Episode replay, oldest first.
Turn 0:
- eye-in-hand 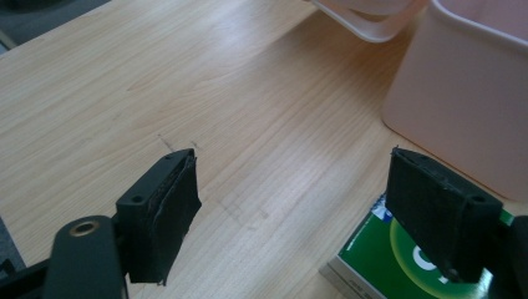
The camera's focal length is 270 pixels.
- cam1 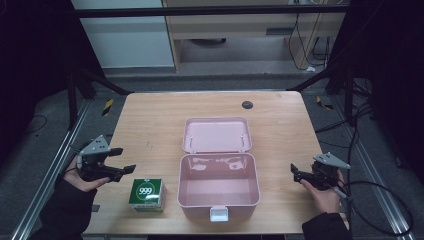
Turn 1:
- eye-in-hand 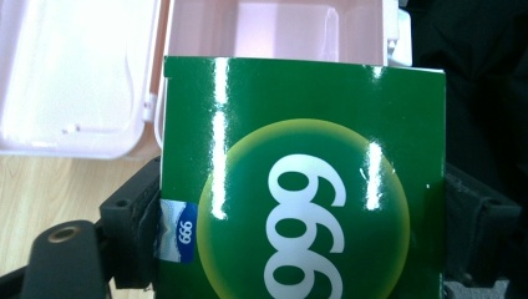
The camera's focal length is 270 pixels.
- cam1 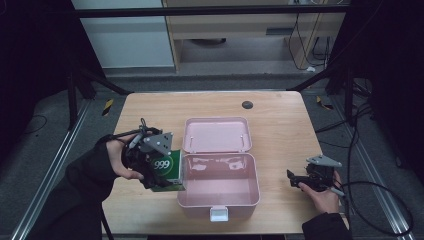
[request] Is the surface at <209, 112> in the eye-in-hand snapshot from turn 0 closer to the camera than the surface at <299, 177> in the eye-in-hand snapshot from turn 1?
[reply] no
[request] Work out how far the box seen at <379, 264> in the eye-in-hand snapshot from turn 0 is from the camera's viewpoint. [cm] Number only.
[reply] 14.1
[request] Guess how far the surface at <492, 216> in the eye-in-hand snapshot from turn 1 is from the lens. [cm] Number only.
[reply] 6.1
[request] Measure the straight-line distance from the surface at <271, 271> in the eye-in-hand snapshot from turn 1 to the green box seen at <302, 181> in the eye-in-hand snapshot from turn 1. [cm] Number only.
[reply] 2.6
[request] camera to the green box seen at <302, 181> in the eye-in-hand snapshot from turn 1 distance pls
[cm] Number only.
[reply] 7.3
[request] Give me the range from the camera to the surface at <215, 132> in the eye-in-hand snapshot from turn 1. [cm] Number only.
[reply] 7.4
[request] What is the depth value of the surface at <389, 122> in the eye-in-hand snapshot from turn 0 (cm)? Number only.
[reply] 26.3
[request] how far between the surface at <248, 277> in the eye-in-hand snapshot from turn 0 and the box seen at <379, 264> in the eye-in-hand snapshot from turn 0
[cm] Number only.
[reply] 10.7
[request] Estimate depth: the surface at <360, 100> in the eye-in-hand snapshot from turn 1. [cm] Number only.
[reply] 7.3
